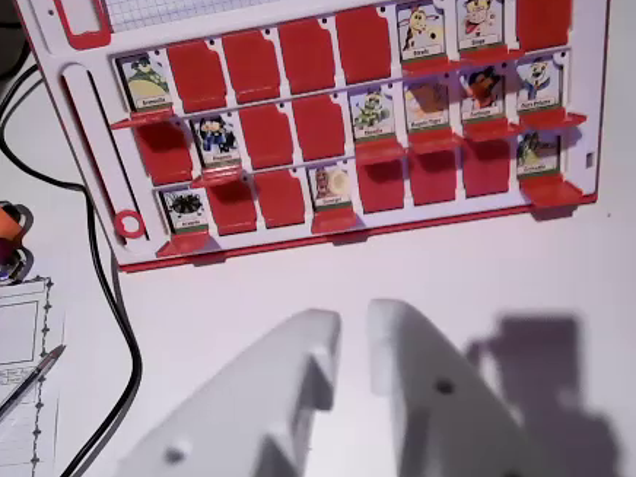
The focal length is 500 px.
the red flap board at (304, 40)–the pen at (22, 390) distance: 27.8 cm
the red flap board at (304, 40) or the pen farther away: The pen
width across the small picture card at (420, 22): 2.4 cm
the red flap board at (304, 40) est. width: 2.7 cm
